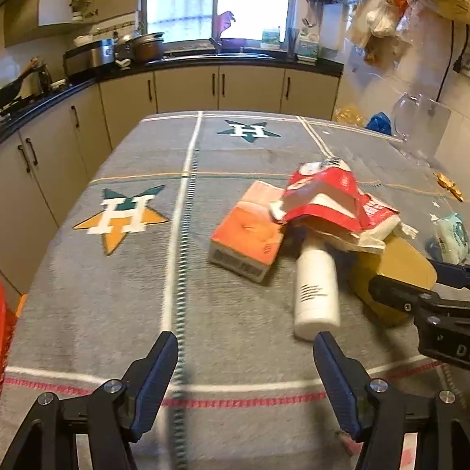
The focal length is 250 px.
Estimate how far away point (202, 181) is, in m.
0.272
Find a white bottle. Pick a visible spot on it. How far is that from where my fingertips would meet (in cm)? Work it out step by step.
Where the fingertips would meet: pixel (246, 335), depth ≈ 13.1 cm
White bottle: pixel (315, 290), depth ≈ 15.6 cm
Forward = object depth - fingertip depth = 15.6 - 13.1 = 2.5 cm
Right of the fingertips ≈ 4.4 cm
Down from the fingertips ≈ -2.2 cm
Total distance = √(forward² + right² + down²) = √(2.5² + 4.4² + (-2.2)²) = 5.5 cm
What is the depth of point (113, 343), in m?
0.147
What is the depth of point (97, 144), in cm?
115.5
